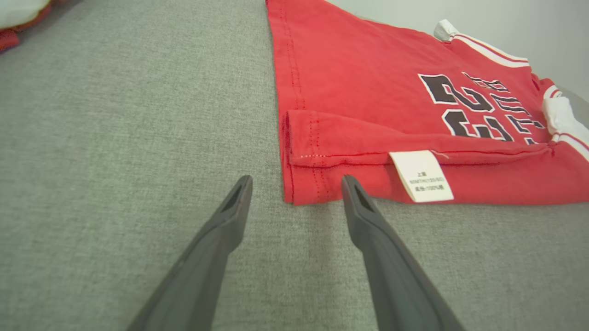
The white care label at pixel 421,176 has a depth from the camera of 11.4 cm.
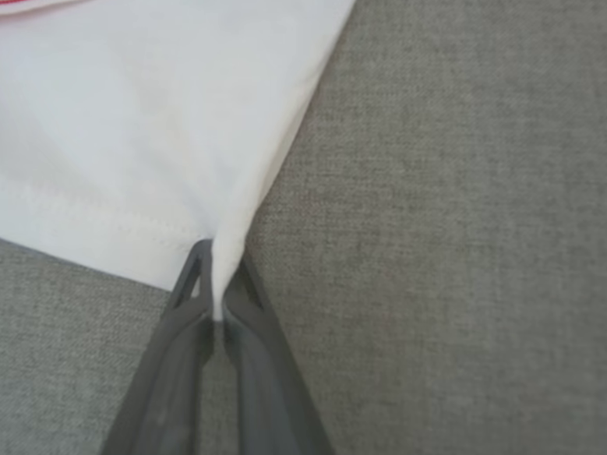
The white sleeve at pixel 84,134 has a depth from the camera of 9.7 cm.
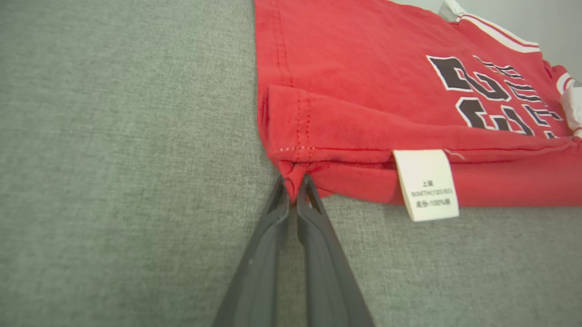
The white care label at pixel 427,184 has a depth from the camera of 9.3 cm.
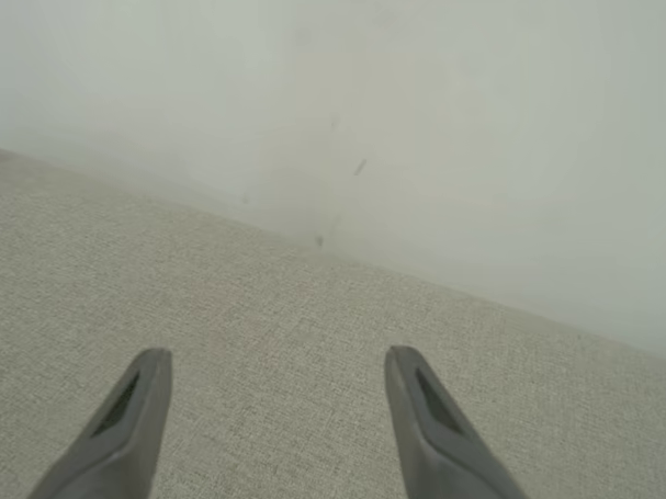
The point at 89,61 has a depth from the camera of 55.3 cm.
